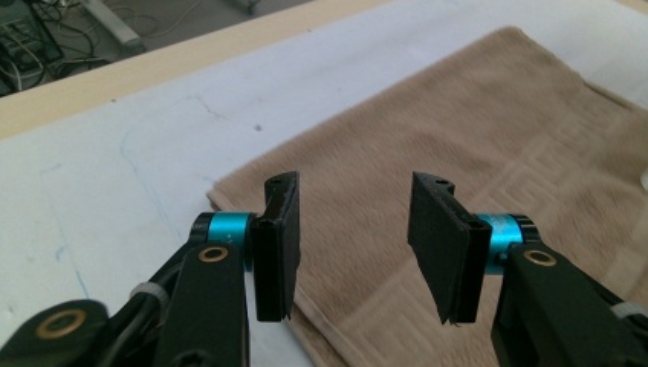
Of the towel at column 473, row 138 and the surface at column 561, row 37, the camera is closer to the towel at column 473, row 138.
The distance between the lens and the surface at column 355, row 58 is 32.2 centimetres.
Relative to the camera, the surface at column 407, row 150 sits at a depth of 25.6 centimetres.
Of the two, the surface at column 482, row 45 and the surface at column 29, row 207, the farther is the surface at column 482, row 45.
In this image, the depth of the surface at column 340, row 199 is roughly 22.7 centimetres.
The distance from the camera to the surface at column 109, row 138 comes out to 24.6 centimetres.
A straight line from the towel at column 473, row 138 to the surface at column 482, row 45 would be 12.8 centimetres long.
